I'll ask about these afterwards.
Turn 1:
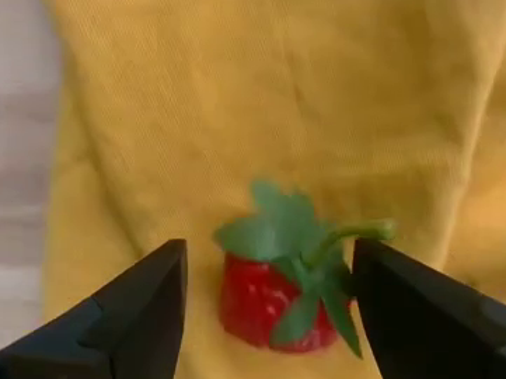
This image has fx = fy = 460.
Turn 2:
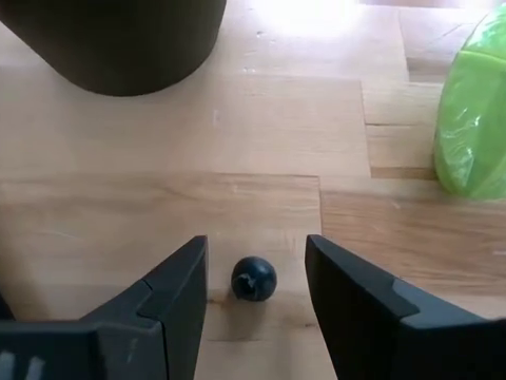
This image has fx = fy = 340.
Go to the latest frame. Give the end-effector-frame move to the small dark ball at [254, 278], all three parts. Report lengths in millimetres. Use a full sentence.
Along the gripper's own axes, the small dark ball at [254, 278] is offset from the fingertips by 2 millimetres left, 11 millimetres down and 1 millimetre back.

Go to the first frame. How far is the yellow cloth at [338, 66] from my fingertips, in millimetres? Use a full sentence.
The distance from the fingertips to the yellow cloth at [338, 66] is 47 millimetres.

